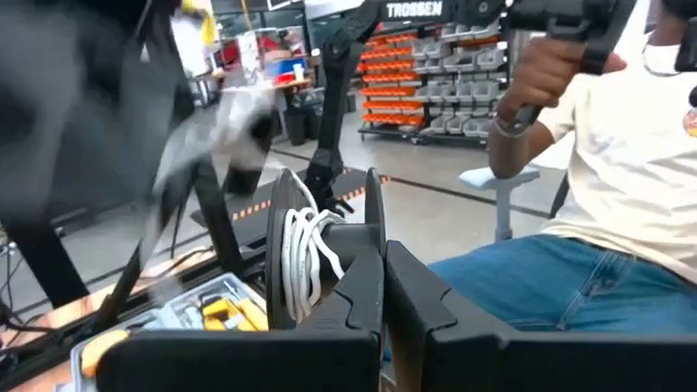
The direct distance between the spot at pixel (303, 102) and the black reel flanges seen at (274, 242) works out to 494.6 centimeters.
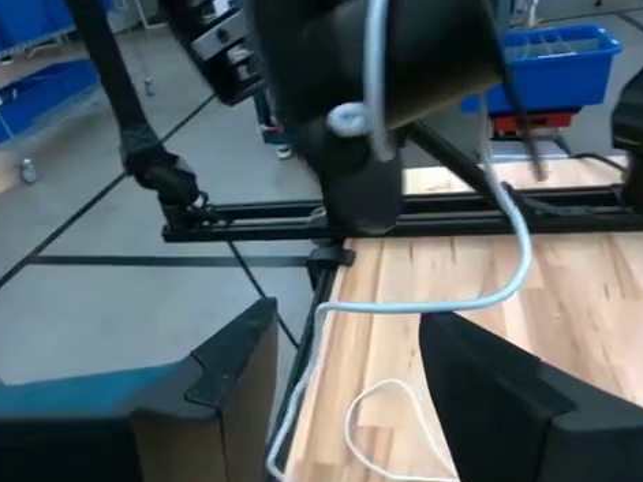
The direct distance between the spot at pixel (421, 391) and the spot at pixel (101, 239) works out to 220.3 centimeters.
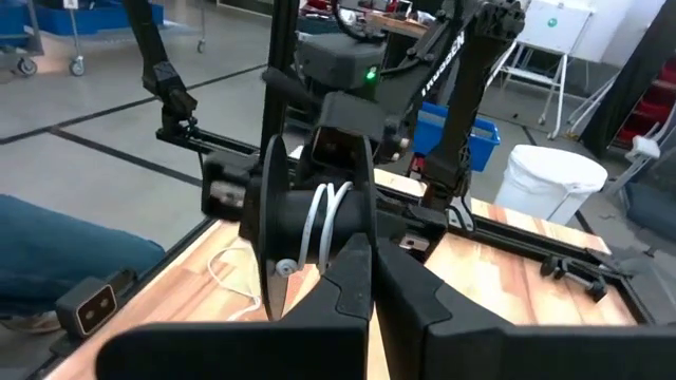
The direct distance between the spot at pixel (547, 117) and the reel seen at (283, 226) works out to 512.2 centimeters.
